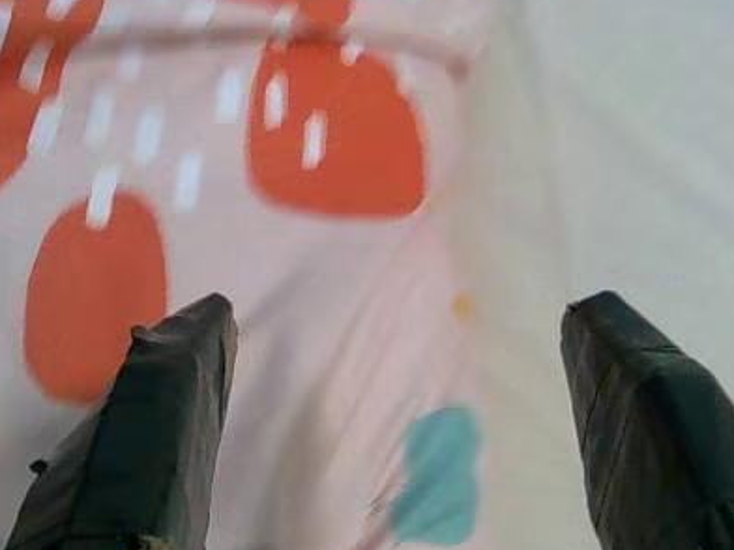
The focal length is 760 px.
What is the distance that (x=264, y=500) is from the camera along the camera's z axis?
0.182 metres

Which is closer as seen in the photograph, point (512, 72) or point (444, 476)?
point (444, 476)

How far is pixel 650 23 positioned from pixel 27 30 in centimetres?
33.0

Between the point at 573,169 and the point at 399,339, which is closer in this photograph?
the point at 399,339

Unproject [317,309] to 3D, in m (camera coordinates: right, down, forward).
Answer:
(-0.013, 0.009, 0.194)

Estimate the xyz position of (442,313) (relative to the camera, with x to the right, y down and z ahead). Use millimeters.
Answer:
(22, 11, 224)

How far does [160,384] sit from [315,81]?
0.497 ft

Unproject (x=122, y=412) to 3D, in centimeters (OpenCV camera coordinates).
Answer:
(-2.5, 1.4, 7.6)

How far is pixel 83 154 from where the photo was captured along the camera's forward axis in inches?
7.22

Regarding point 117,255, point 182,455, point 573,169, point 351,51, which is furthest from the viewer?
point 573,169

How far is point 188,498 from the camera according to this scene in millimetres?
75

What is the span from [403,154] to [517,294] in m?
0.122

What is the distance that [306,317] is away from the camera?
0.192m

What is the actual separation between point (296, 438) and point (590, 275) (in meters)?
0.188

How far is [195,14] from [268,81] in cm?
2.7

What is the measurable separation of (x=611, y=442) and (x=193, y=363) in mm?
49

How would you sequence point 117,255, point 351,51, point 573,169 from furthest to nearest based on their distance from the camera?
point 573,169 → point 351,51 → point 117,255

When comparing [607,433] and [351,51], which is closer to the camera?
[607,433]

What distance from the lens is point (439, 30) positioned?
0.261 meters

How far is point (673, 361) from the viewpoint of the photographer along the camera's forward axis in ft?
0.279

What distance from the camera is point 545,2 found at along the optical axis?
16.10 inches

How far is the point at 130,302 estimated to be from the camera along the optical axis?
17.4 centimetres

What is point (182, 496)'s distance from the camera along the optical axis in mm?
73
